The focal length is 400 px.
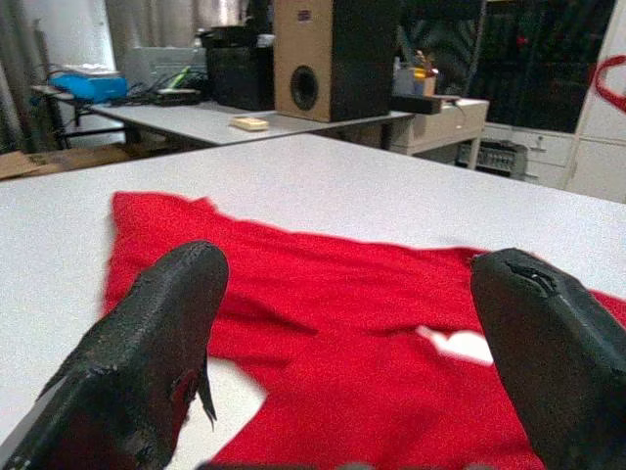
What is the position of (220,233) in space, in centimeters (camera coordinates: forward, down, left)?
(37.1, -0.3, 9.0)

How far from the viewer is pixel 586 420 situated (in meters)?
0.062

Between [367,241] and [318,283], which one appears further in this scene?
[367,241]

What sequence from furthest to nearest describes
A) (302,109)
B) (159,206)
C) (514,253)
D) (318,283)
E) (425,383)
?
1. (302,109)
2. (159,206)
3. (318,283)
4. (425,383)
5. (514,253)

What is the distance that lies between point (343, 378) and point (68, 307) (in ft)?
0.676

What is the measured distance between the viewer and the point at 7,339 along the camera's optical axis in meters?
0.250

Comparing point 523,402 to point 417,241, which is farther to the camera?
point 417,241

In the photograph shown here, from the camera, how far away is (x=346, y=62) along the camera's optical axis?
94.0 centimetres

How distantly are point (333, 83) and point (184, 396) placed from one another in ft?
3.109

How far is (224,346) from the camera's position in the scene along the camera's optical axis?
0.766 feet

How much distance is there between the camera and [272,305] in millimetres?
261

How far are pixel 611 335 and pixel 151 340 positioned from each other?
0.073 meters

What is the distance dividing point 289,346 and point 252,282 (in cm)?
6.9

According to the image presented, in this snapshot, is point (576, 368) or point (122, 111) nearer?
point (576, 368)

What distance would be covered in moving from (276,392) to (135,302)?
15.6cm

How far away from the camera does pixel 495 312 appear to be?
88mm

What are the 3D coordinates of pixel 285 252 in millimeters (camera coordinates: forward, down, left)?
(347, 14, 27)

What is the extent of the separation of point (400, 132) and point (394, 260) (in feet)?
3.067

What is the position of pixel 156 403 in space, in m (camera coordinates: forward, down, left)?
(0.063, 0.027, 0.026)

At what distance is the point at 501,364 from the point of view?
8.6 cm

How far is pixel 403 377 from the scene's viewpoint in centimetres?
21.1

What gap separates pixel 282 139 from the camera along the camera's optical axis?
32.28 inches

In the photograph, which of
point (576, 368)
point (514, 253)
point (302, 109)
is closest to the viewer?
point (576, 368)
